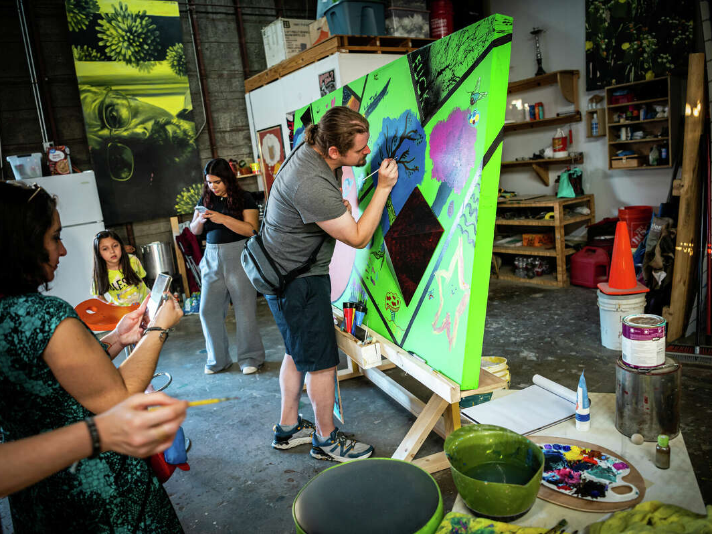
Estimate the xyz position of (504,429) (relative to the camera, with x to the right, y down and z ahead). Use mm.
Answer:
(376, 411, 1285)

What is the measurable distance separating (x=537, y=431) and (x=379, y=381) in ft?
5.97

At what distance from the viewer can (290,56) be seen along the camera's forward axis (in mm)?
6231

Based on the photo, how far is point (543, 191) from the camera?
6665mm

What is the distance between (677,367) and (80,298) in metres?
5.79

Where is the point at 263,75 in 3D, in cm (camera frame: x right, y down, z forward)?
(-121, -251, 669)

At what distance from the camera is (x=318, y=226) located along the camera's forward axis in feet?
7.23

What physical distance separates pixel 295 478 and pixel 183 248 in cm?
413

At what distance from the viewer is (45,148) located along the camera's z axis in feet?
19.5

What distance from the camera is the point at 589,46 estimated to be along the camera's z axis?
570 cm

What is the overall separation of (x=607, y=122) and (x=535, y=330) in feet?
8.90

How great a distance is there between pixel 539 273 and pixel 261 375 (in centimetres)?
355

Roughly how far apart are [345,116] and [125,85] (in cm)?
540

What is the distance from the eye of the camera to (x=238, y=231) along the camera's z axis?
366cm

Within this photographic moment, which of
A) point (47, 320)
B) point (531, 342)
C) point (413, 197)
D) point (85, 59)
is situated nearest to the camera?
point (47, 320)

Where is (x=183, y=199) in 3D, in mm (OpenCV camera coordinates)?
(-2318, -902, 6849)

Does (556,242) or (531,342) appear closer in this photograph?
(531,342)

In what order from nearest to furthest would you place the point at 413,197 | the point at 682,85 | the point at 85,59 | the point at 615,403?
the point at 615,403 → the point at 413,197 → the point at 682,85 → the point at 85,59

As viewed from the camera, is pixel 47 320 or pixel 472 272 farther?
pixel 472 272

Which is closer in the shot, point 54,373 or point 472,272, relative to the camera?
point 54,373

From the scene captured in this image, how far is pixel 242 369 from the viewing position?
3.99 metres

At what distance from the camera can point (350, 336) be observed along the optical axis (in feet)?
8.12

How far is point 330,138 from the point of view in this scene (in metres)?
2.10
